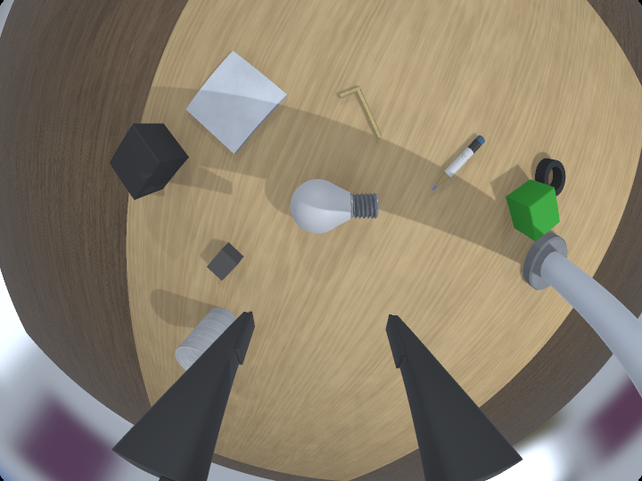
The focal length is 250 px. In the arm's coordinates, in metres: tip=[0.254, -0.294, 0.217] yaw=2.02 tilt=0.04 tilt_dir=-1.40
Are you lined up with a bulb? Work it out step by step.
Bulb: pixel (329, 206)
Spot straight below the gripper: (328, 225)
Error right in the picture: about 0.002 m
Error up in the picture: about 0.036 m
Picture right, in the arm's axes = (cos(yaw), sin(yaw)) = (cos(2.02), sin(2.02)) = (-0.434, 0.901)
Picture up, in the arm's axes = (-sin(yaw), cos(yaw)) = (-0.901, -0.434)
Move = error right * picture right + error up * picture up = 0.002 * (-0.434, 0.901) + 0.036 * (-0.901, -0.434) = (-0.033, -0.014) m
Goal = tip + move = (0.254, -0.294) + (-0.033, -0.014) = (0.221, -0.308) m
Length of the move = sqrt((-0.033)^2 + (-0.014)^2) = 0.036 m
Lined up (within 0.02 m)? 0.036 >= 0.02, so no
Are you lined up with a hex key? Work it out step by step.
Hex key: pixel (365, 107)
Spot straight below the gripper: (328, 225)
Error right in the picture: about 0.033 m
Error up in the picture: about 0.129 m
Picture right, in the arm's axes = (cos(yaw), sin(yaw)) = (cos(2.02), sin(2.02)) = (-0.434, 0.901)
Picture up, in the arm's axes = (-sin(yaw), cos(yaw)) = (-0.901, -0.434)
Move = error right * picture right + error up * picture up = 0.033 * (-0.434, 0.901) + 0.129 * (-0.901, -0.434) = (-0.131, -0.026) m
Goal = tip + move = (0.254, -0.294) + (-0.131, -0.026) = (0.123, -0.320) m
Length of the move = sqrt((-0.131)^2 + (-0.026)^2) = 0.134 m
Lined up (within 0.02 m)? 0.134 >= 0.02, so no
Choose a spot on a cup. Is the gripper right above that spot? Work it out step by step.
Cup: pixel (203, 336)
Spot straight below the gripper: (328, 225)
Error right in the picture: about -0.145 m
Error up in the picture: about -0.122 m
Picture right, in the arm's axes = (cos(yaw), sin(yaw)) = (cos(2.02), sin(2.02)) = (-0.434, 0.901)
Picture up, in the arm's axes = (-sin(yaw), cos(yaw)) = (-0.901, -0.434)
Move = error right * picture right + error up * picture up = -0.145 * (-0.434, 0.901) + (-0.122) * (-0.901, -0.434) = (0.173, -0.078) m
Goal = tip + move = (0.254, -0.294) + (0.173, -0.078) = (0.427, -0.372) m
Length of the move = sqrt(0.173^2 + (-0.078)^2) = 0.190 m
Lined up (within 0.02 m)? 0.190 >= 0.02, so no
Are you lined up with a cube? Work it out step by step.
Cube: pixel (147, 158)
Spot straight below the gripper: (328, 225)
Error right in the picture: about -0.179 m
Error up in the picture: about 0.087 m
Picture right, in the arm's axes = (cos(yaw), sin(yaw)) = (cos(2.02), sin(2.02)) = (-0.434, 0.901)
Picture up, in the arm's axes = (-sin(yaw), cos(yaw)) = (-0.901, -0.434)
Move = error right * picture right + error up * picture up = -0.179 * (-0.434, 0.901) + 0.087 * (-0.901, -0.434) = (-0.001, -0.199) m
Goal = tip + move = (0.254, -0.294) + (-0.001, -0.199) = (0.253, -0.493) m
Length of the move = sqrt((-0.001)^2 + (-0.199)^2) = 0.199 m
Lined up (within 0.02 m)? 0.199 >= 0.02, so no
